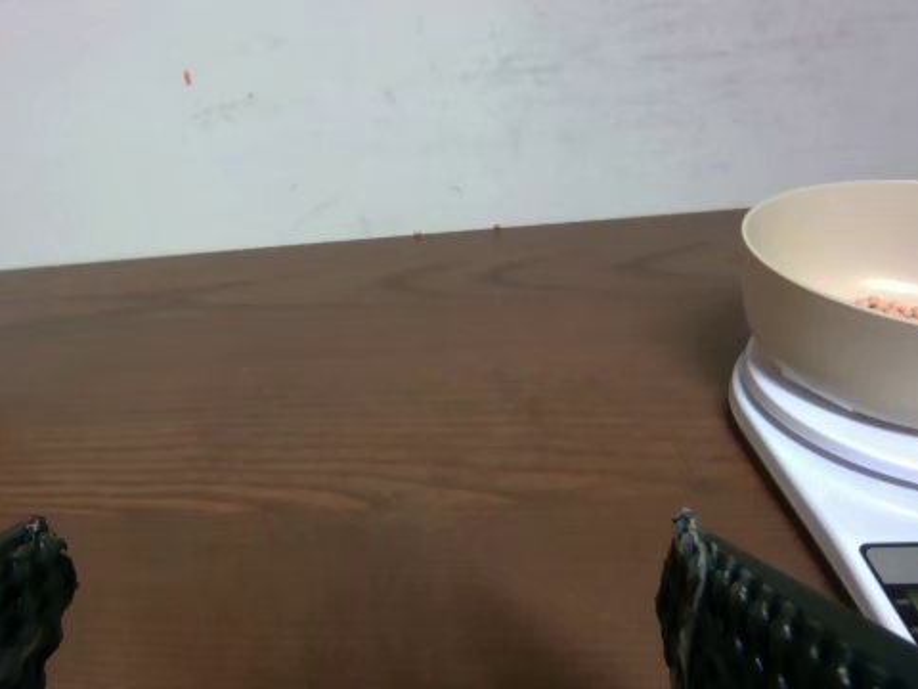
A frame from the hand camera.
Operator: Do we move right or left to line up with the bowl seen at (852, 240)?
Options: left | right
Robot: right
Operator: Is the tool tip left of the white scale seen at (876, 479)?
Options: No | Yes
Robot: Yes
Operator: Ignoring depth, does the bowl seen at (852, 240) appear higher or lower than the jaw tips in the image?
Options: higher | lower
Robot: higher
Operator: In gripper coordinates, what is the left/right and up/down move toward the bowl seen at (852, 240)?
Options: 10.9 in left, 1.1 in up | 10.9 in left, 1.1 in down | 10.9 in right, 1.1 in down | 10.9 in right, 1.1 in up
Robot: 10.9 in right, 1.1 in down
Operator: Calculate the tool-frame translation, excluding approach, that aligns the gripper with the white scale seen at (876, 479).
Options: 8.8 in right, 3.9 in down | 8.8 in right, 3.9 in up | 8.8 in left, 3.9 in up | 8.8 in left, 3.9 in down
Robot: 8.8 in right, 3.9 in down
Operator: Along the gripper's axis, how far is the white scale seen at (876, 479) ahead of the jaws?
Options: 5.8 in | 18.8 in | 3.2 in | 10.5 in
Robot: 5.8 in
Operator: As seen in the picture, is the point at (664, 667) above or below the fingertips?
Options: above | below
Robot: below
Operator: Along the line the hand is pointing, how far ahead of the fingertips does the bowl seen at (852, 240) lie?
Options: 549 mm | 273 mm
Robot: 273 mm
